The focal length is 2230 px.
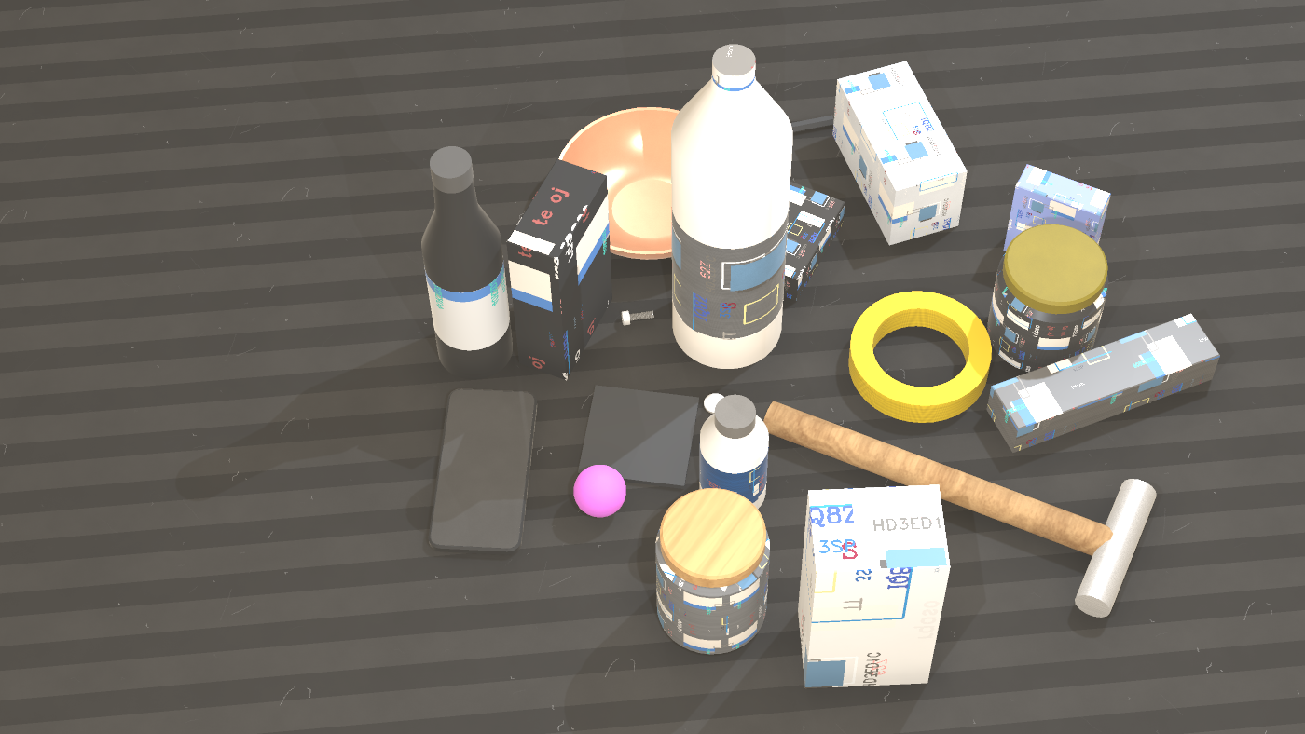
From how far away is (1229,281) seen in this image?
1.81 meters

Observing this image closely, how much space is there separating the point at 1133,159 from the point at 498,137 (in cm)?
54.2

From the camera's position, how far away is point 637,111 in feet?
6.15

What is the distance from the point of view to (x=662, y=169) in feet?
6.18

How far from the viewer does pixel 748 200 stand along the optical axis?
160.1cm

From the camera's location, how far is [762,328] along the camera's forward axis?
5.715 feet

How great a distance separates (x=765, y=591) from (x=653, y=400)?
0.22 meters

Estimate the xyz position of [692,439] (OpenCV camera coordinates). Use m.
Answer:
(0.031, 0.056, 1.728)

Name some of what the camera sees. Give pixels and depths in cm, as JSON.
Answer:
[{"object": "ball", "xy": [599, 491], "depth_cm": 166.5}]

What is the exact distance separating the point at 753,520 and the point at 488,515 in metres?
0.23

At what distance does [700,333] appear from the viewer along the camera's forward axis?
1742mm

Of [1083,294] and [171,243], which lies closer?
[1083,294]

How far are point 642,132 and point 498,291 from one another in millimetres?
258

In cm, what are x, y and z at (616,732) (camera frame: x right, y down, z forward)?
(-2.6, 26.1, 159.2)

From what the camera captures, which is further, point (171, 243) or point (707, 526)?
point (171, 243)

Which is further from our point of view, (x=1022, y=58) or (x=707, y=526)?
(x=1022, y=58)

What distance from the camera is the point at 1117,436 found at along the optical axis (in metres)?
1.73

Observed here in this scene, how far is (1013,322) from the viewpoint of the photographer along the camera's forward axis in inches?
67.85
